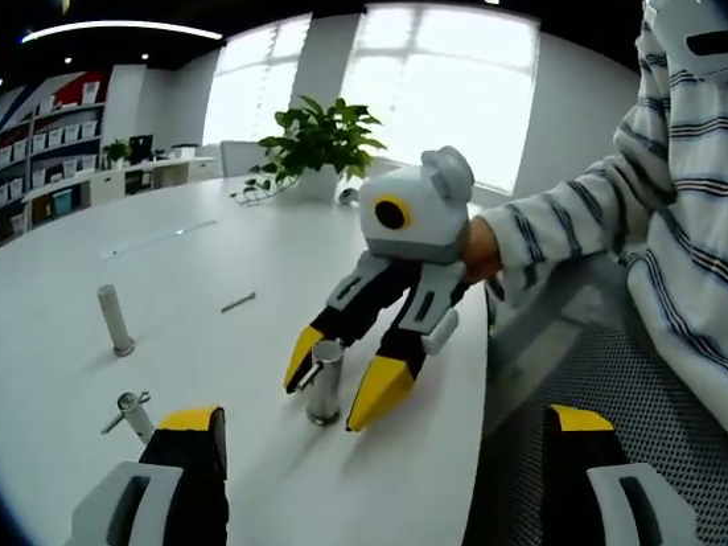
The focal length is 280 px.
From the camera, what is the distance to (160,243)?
16.15 inches

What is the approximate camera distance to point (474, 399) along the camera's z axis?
218 millimetres

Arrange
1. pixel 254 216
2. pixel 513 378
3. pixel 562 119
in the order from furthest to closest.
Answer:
pixel 562 119 > pixel 254 216 > pixel 513 378

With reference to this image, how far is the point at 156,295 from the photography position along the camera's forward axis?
275mm

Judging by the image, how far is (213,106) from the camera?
3204mm

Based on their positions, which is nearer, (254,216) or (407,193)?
(407,193)

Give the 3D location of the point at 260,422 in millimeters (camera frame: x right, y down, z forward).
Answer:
(-75, 105, 169)

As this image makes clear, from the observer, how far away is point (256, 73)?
2.765 m

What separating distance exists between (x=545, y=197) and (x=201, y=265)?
0.447 meters

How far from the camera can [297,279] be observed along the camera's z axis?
377mm

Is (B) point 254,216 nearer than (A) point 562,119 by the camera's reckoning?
Yes

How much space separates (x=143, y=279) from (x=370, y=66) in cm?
279.6

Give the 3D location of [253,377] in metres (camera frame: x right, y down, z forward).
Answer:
(-0.093, 0.085, 0.206)

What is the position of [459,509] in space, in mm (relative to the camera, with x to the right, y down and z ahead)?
(59, 151, 123)

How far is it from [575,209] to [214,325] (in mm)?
380

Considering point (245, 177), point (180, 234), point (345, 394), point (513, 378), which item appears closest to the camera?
point (345, 394)

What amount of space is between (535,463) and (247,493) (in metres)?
0.205

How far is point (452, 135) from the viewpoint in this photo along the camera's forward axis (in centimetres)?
214.6

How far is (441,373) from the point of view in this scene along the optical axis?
248mm

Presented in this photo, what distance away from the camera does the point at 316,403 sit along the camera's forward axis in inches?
6.64

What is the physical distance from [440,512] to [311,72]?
3.298 metres

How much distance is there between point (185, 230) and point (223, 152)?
962 millimetres

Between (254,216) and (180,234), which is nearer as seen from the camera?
(180,234)
